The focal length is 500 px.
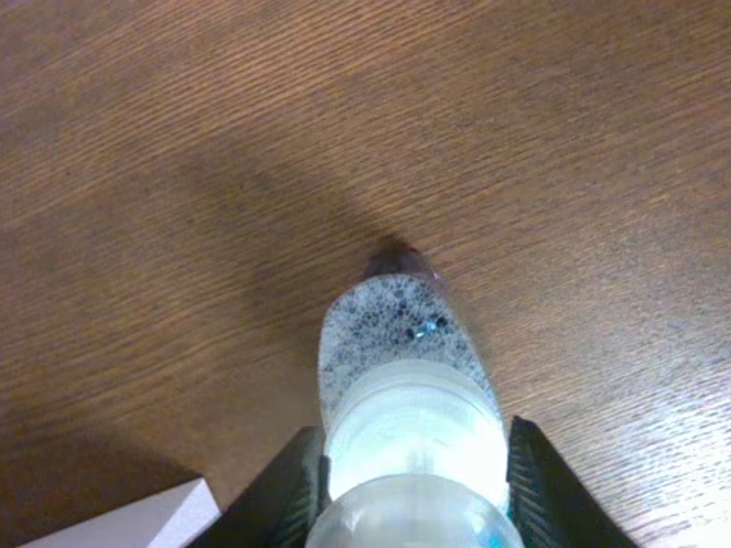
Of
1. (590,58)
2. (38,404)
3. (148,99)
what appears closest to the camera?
(590,58)

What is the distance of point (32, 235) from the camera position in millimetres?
247

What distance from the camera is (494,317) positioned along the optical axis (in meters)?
0.23

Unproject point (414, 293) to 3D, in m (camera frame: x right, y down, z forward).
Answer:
(0.014, 0.005, 0.136)

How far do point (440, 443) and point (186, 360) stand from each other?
0.614ft

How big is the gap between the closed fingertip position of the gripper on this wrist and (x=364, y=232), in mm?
146

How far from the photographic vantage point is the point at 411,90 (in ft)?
0.73

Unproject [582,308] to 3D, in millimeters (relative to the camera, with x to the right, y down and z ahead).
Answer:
(101, 16, 224)

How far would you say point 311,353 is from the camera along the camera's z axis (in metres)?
0.24

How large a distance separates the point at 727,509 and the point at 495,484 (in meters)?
0.22

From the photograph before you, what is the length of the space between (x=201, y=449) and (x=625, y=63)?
27.0 cm

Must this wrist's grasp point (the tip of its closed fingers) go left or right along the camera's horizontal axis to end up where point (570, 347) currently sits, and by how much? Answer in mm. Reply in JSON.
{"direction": "right", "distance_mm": 91}

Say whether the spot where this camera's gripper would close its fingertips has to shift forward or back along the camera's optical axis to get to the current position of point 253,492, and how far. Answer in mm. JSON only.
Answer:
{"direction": "back", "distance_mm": 26}

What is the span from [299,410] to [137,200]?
12.6 centimetres

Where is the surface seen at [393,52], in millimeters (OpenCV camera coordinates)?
(13, -100, 221)

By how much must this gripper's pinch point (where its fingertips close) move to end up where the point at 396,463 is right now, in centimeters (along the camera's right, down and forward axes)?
(0.0, -0.2, -1.0)

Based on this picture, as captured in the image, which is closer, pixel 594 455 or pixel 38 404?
pixel 594 455

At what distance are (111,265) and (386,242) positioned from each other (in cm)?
13.3

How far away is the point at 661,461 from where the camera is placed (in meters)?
0.23

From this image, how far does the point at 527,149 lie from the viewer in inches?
8.61

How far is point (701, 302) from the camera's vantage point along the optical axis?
21.8 centimetres

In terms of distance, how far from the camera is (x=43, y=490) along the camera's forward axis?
26.1cm

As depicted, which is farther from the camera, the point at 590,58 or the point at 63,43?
the point at 63,43

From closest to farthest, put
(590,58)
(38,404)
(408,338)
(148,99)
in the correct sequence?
(408,338)
(590,58)
(148,99)
(38,404)

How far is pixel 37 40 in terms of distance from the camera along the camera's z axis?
23.7cm

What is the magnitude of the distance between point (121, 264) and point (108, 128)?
6.4cm

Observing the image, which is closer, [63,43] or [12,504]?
[63,43]
